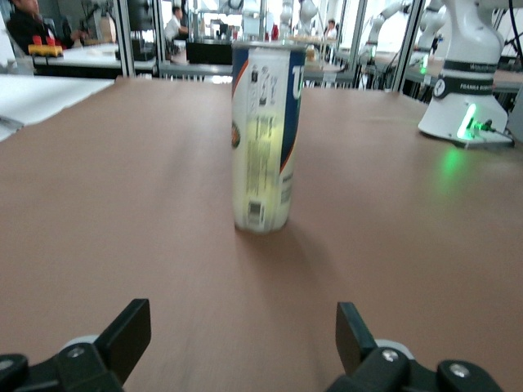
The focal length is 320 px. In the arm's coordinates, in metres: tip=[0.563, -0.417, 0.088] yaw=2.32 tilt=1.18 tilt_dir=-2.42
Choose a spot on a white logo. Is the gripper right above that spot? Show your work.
White logo: at (298, 69)
Going straight down, the gripper lands: below the picture
Error right in the picture ≈ 0.042 m
Error up in the picture ≈ 0.212 m
Picture right, in the arm's axes = (cos(yaw), sin(yaw)) = (cos(2.32), sin(2.32)) = (-0.681, 0.732)
Picture up, in the arm's axes = (-sin(yaw), cos(yaw)) = (-0.732, -0.681)
Move = error right × picture right + error up × picture up = 0.042 × (-0.681, 0.732) + 0.212 × (-0.732, -0.681) = (-0.184, -0.114) m
New position = tip + move = (0.563, -0.417) + (-0.184, -0.114) = (0.379, -0.531) m
Length of the move = √((-0.184)² + (-0.114)²) = 0.216 m
Lined up (within 0.02 m)? 0.216 ≥ 0.02, so no
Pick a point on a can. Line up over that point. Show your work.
Can: at (267, 69)
Going straight down, the gripper lands: below the picture
Error right in the picture ≈ 0.011 m
Error up in the picture ≈ 0.203 m
Picture right, in the arm's axes = (cos(yaw), sin(yaw)) = (cos(2.32), sin(2.32)) = (-0.681, 0.732)
Picture up, in the arm's axes = (-sin(yaw), cos(yaw)) = (-0.732, -0.681)
Move = error right × picture right + error up × picture up = 0.011 × (-0.681, 0.732) + 0.203 × (-0.732, -0.681) = (-0.156, -0.130) m
New position = tip + move = (0.563, -0.417) + (-0.156, -0.130) = (0.407, -0.547) m
Length of the move = √((-0.156)² + (-0.130)²) = 0.203 m
Lined up before the move (within 0.02 m)? 0.203 ≥ 0.02, so no
